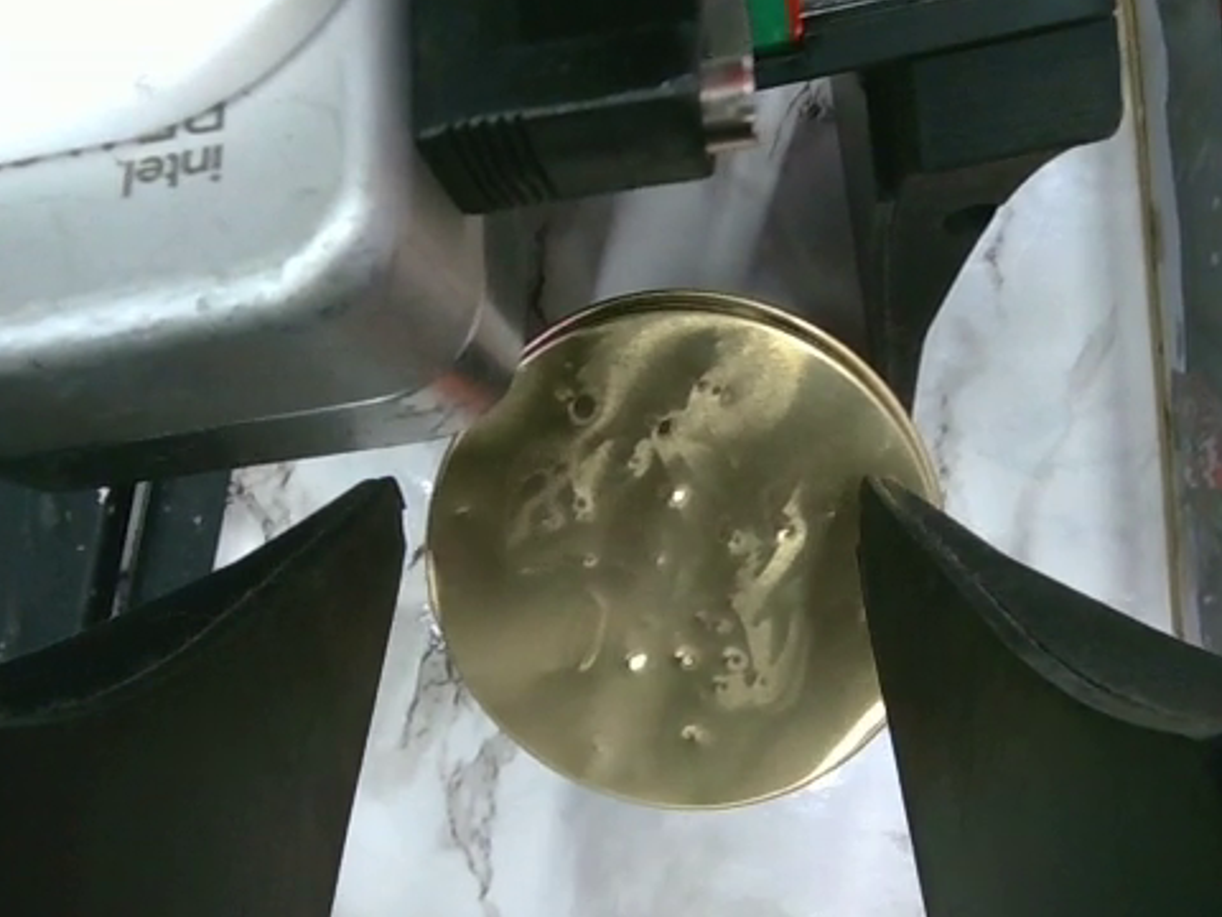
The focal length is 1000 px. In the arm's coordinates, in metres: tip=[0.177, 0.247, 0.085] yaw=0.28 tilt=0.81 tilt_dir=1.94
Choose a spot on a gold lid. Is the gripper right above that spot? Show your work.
Gold lid: pixel (647, 518)
Where the gripper would land: (633, 495)
Gap right in the picture ≈ 0.002 m
Gap up in the picture ≈ -0.003 m
Picture right, in the arm's axes = (cos(yaw), sin(yaw)) = (cos(0.28), sin(0.28)) = (0.961, 0.276)
Picture up, in the arm's axes = (-sin(yaw), cos(yaw)) = (-0.276, 0.961)
Move = gap right × picture right + gap up × picture up = 0.002 × (0.961, 0.276) + (-0.003) × (-0.276, 0.961) = (0.003, -0.002) m
Goal = tip + move = (0.177, 0.247) + (0.003, -0.002) = (0.180, 0.245) m
Distance to move = √(0.003² + (-0.002)²) = 0.004 m
Lined up (within 0.02 m)? 0.004 < 0.02, so yes
